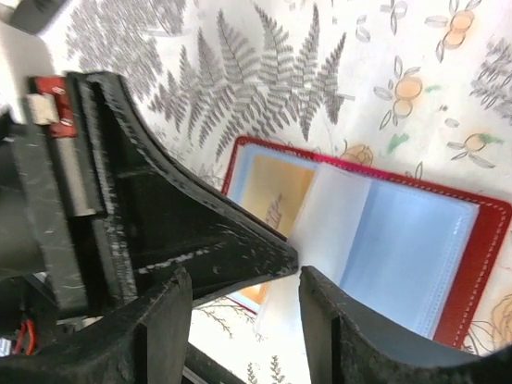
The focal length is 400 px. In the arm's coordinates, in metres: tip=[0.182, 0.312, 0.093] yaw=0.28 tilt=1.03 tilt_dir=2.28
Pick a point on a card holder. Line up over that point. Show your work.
Card holder: pixel (489, 246)
Where the gripper would land: (334, 261)
Offset right in the image ≈ 0.072 m
Offset up in the image ≈ 0.009 m
Image right, in the arm's axes = (cos(yaw), sin(yaw)) = (cos(0.28), sin(0.28)) = (0.961, 0.276)
Image up, in the arm's axes = (-sin(yaw), cos(yaw)) = (-0.276, 0.961)
Move = offset right × image right + offset up × image up = 0.072 × (0.961, 0.276) + 0.009 × (-0.276, 0.961) = (0.067, 0.029) m
Goal = tip + move = (0.182, 0.312) + (0.067, 0.029) = (0.249, 0.341) m
Distance to move = √(0.067² + 0.029²) = 0.073 m
Lined up to begin with (within 0.02 m)? 0.073 ≥ 0.02, so no
